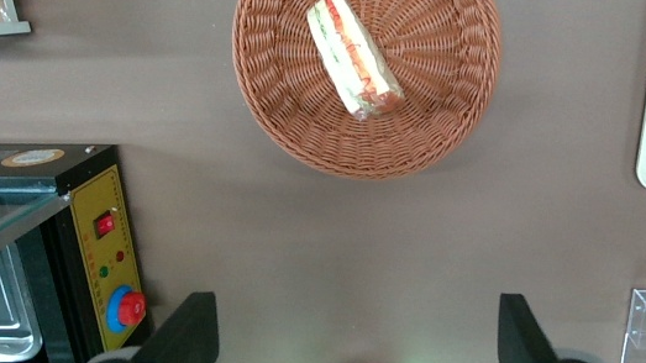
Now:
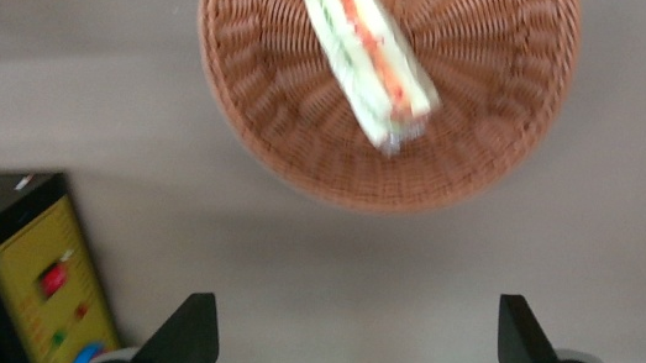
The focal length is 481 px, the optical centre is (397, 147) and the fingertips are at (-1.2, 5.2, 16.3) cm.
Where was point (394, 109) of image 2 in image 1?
[365, 92]
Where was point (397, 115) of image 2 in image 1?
[366, 95]
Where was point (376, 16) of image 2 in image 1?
[355, 29]
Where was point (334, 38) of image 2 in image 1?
[326, 44]
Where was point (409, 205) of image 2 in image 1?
[379, 171]
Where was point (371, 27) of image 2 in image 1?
[352, 36]
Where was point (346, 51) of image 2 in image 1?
[334, 52]
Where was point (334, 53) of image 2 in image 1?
[326, 55]
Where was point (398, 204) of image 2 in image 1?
[370, 170]
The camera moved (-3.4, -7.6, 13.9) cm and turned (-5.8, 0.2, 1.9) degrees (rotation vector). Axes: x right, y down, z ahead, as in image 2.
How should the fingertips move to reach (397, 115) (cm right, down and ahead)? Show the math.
In image 1: (366, 95)
Lens distortion: small
With the camera's turn undone = (366, 95) rotated by (5.8, -0.2, -1.9) degrees = (361, 46)
Disparity in y = 46 - 115 = -69 px
Pixels from centre = 46 - 147 = -101 px
Depth = (focal length * move down - pixels from centre * move ahead) / disparity = (481 * (-7.6) - (-101) * 13.9) / (-69) = (-3655.6 - (-1403.9)) / (-69) = -2251.7 / (-69) = 32.6 cm
Right of the camera = (x - centre x) * depth / focal length = (397 - 397) * 32.6 / 481 = 0.0 cm
Down from the camera = (y - centre y) * depth / focal length = (115 - 147) * 32.6 / 481 = -2.2 cm
Offset = (right, down, depth) - fingertips = (0.0, -2.2, 32.6) - (-1.2, 5.2, 16.3) = (1.2, -7.4, 16.3) cm
Between the fingers? no
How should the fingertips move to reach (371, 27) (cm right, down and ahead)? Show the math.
In image 1: (352, 36)
Lens distortion: small
With the camera's turn undone = (352, 36) rotated by (5.8, -0.2, -1.9) degrees = (344, -15)
Disparity in y = -15 - 27 = -42 px
Pixels from centre = -15 - 147 = -162 px
Depth = (focal length * move down - pixels from centre * move ahead) / disparity = (481 * (-7.6) - (-162) * 13.9) / (-42) = (-3655.6 - (-2251.8)) / (-42) = -1403.8 / (-42) = 33.4 cm
Right of the camera = (x - centre x) * depth / focal length = (371 - 397) * 33.4 / 481 = -1.8 cm
Down from the camera = (y - centre y) * depth / focal length = (27 - 147) * 33.4 / 481 = -8.3 cm
Offset = (right, down, depth) - fingertips = (-1.8, -8.3, 33.4) - (-1.2, 5.2, 16.3) = (-0.6, -13.5, 17.1) cm
Between the fingers? no
